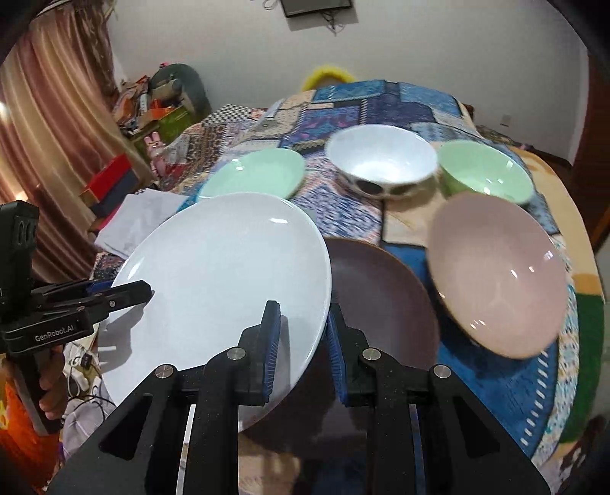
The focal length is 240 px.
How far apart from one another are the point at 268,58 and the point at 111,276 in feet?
4.906

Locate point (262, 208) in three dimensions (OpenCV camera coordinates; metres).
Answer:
(-0.025, -0.032, 0.165)

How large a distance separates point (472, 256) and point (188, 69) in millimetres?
1890

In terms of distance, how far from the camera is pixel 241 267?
0.157 meters

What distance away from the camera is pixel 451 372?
0.060m

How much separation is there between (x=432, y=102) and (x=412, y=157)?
0.447 m

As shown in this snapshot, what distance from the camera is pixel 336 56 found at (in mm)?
1051

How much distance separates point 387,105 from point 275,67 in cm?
109.1

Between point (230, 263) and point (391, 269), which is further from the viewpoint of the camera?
point (391, 269)

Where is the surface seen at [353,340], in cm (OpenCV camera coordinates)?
(2.2, 3.5, 8.8)

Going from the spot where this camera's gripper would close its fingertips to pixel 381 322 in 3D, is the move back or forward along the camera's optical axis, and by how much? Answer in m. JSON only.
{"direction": "forward", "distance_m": 0.045}

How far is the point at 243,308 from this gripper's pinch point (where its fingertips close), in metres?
0.036

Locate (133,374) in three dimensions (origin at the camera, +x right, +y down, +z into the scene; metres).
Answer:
(-0.119, 0.088, 0.123)

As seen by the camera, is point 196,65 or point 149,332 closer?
point 149,332

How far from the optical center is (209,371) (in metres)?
0.068

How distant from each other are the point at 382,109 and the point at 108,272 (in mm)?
924

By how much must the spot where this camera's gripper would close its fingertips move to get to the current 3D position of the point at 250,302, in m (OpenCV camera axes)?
(-0.031, -0.006, 0.012)

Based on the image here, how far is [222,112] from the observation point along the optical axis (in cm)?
87.7

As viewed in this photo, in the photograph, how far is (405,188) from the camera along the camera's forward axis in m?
0.235

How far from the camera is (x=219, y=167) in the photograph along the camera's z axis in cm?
59.2

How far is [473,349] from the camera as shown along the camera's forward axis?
5.44 inches

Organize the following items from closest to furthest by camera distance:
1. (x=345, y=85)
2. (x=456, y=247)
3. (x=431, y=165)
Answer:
(x=456, y=247)
(x=431, y=165)
(x=345, y=85)

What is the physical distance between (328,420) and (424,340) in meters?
0.090

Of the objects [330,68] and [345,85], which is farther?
[330,68]

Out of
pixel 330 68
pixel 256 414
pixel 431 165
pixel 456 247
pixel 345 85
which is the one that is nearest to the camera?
pixel 256 414

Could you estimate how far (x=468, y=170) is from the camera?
10.44 inches

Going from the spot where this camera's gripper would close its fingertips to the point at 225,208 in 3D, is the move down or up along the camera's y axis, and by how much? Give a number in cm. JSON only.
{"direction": "up", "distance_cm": 7.2}
